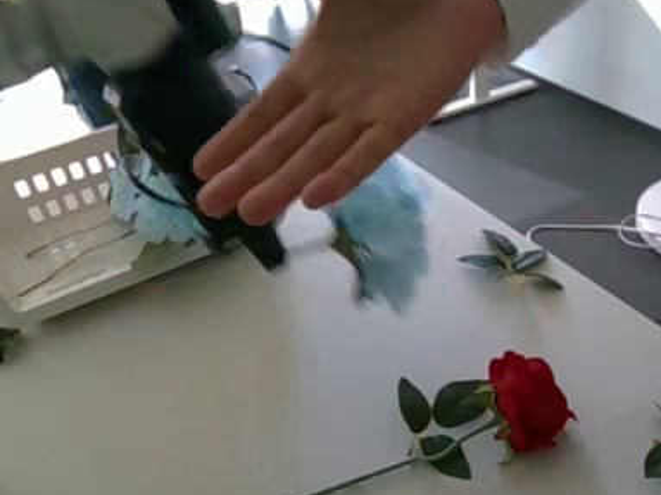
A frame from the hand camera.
If the palm at pixel (387,37) stays put, which way does the white basket at pixel (59,237) go to reach it, right or left? -> right
Can you tell me if the white basket at pixel (59,237) is right or left of the red rose at pixel (534,409) in this shot? -> left
Down or up in the picture: which way must the palm at pixel (387,37) go to end up at the white basket at pixel (59,237)? -> down
Does the palm at pixel (387,37) lie farther from the camera than the red rose at pixel (534,409), or closer to it? -> closer
